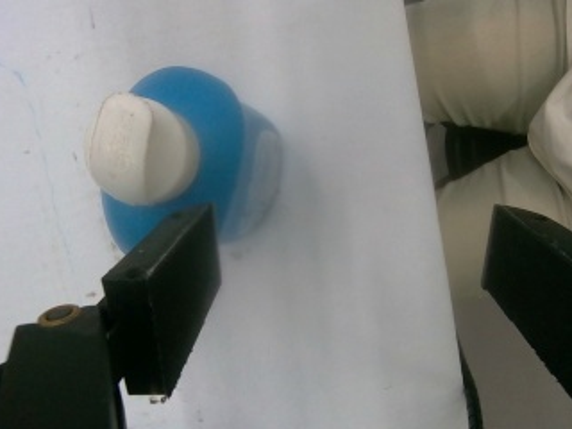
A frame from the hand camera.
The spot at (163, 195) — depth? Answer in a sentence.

From the viewpoint of this photo, the spot at (163, 195) is 118 millimeters away.

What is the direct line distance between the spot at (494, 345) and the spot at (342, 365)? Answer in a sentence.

The spot at (494, 345) and the spot at (342, 365) sit about 778 millimeters from each other.

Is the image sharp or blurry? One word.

Blurry

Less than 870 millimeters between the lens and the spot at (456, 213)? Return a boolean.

True

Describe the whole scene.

A blue bottle with a white cap stands on a white surface marked with small smudges. Black gripper fingers come in from the bottom left and the right. Beyond the surface's edge on the right, there is puffy beige material with a dark gap in it.

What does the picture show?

It shows a blue bottle with a white cap on a white surface, seen between black gripper fingers.

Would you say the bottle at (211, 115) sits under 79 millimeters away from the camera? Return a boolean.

False

